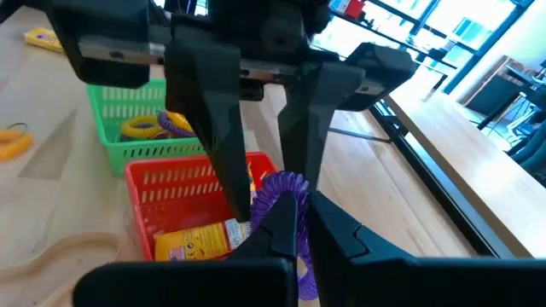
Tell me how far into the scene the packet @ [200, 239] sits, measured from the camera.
It's about 24.6 cm away.
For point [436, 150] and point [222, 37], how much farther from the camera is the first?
Depth difference is 18.7 cm.
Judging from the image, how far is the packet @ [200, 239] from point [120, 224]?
That's roughly 7.9 cm.
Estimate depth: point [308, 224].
Point [308, 224] sits about 9.1 cm away.
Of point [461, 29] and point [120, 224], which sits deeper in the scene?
Point [461, 29] is deeper.
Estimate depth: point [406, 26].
Maybe 281.6 cm.
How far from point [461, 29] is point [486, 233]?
Best guess: 320.3 cm.
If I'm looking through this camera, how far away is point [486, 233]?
I'd say 46.4 cm.
